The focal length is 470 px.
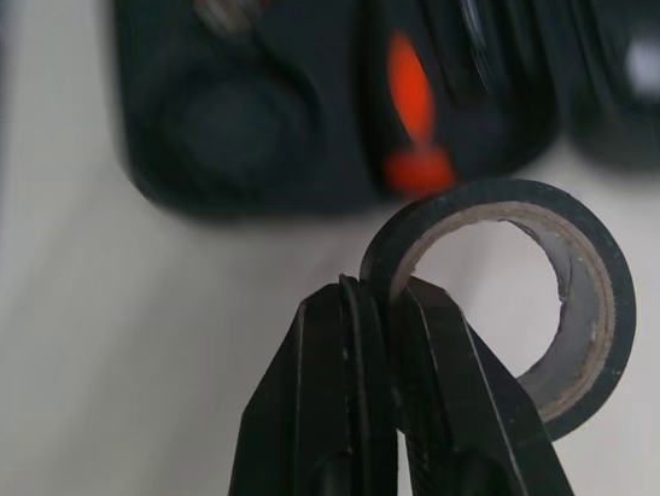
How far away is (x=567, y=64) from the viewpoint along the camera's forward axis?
15.1 cm

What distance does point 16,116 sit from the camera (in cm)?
18.1

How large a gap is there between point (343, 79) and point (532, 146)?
68 millimetres

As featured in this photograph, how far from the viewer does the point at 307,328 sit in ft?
0.24

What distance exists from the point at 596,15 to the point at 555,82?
2.9 cm

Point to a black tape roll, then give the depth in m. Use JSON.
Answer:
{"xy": [565, 295], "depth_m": 0.101}

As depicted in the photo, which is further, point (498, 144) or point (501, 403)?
point (498, 144)

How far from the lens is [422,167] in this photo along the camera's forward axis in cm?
15.1

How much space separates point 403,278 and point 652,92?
0.13 m

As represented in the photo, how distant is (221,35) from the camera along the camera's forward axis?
0.546 ft

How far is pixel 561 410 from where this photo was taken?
91 millimetres

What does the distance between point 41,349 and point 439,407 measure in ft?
0.50

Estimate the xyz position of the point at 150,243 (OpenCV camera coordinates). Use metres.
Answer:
(-0.063, -0.002, 0.168)

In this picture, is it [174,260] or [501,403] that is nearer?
[501,403]

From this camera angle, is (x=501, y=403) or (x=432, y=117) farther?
(x=432, y=117)

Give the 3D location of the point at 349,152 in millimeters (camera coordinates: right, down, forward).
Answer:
(6, -31, 154)

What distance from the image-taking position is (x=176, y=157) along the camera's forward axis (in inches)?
6.35

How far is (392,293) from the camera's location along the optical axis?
3.40 inches
